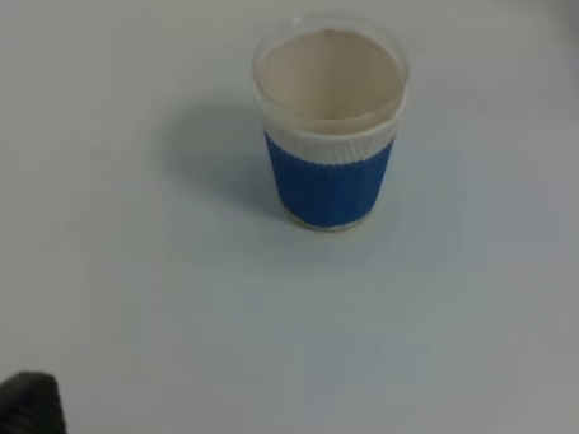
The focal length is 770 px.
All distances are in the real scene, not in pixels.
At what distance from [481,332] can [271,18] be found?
0.906 ft

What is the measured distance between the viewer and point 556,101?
0.49 m

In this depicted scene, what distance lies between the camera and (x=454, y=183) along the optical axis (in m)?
0.44

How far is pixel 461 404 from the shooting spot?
0.36 metres

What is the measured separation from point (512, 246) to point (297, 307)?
0.12 meters

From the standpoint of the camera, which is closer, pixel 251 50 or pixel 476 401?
pixel 476 401

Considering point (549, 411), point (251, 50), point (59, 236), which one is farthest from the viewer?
point (251, 50)

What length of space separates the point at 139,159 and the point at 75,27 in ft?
0.45

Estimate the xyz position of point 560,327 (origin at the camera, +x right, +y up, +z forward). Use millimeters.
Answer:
(135, -55, 381)

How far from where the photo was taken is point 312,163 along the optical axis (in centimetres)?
36.8

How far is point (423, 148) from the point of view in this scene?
463 mm

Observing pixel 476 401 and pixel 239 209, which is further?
pixel 239 209

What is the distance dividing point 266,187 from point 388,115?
0.12 metres

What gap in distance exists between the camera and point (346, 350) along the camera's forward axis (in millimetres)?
376

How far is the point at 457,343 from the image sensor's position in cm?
37.7

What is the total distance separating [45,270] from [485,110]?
0.908 ft

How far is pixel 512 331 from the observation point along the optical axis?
380 millimetres

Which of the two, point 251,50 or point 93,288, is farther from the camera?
point 251,50

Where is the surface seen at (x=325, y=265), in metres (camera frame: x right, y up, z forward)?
(0.019, -0.026, 0.410)

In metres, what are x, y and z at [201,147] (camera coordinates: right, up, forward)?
(-0.053, 0.042, 0.469)

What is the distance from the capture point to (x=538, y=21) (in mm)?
536

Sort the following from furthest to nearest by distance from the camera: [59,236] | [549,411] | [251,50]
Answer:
[251,50], [59,236], [549,411]

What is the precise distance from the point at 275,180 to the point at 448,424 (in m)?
0.16
